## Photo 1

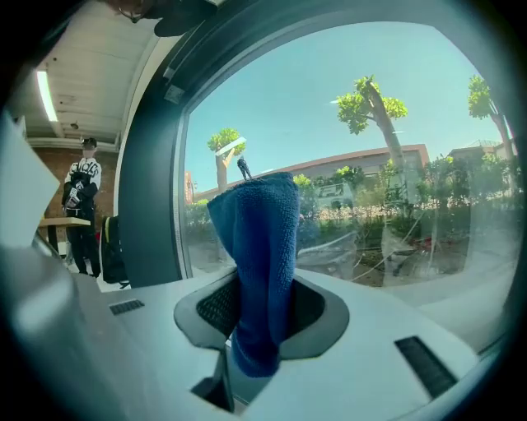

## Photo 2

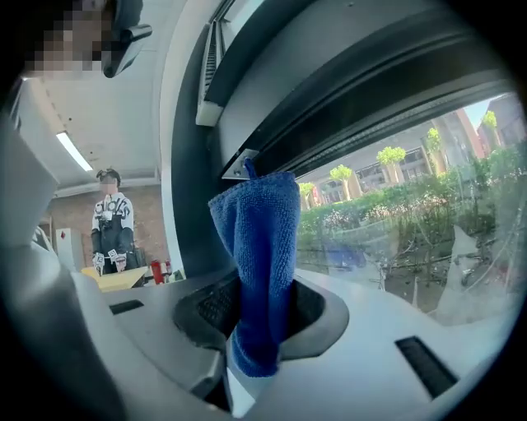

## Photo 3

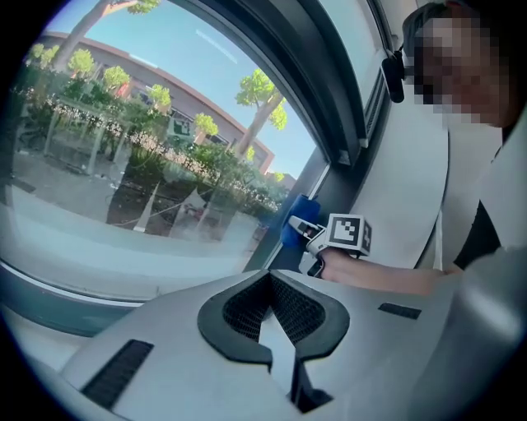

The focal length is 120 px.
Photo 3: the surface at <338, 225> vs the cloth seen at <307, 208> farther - the cloth seen at <307, 208>
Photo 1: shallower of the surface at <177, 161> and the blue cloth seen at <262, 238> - the blue cloth seen at <262, 238>
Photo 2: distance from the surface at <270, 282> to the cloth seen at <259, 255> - 0.020 m
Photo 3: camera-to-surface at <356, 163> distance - 0.330 m
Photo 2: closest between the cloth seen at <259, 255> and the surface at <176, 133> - the cloth seen at <259, 255>
